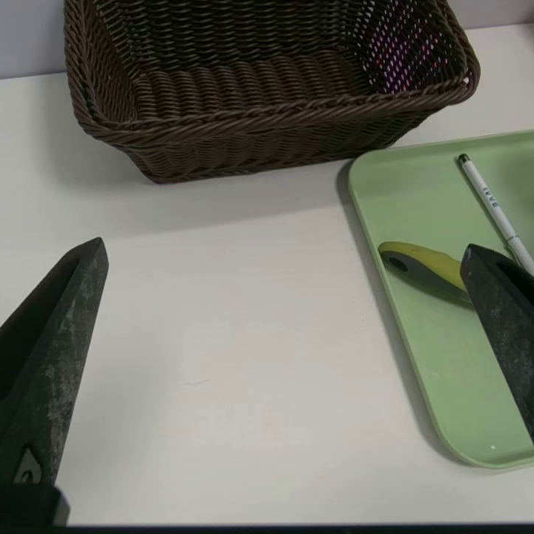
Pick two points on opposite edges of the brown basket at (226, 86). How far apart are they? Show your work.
True span ~ 28.5 cm
Opposite edges: (70, 91), (473, 91)
Span in pixels = 473 - 70 = 403 px
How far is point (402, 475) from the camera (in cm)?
30.8
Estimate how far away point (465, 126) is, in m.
0.459
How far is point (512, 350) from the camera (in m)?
0.101
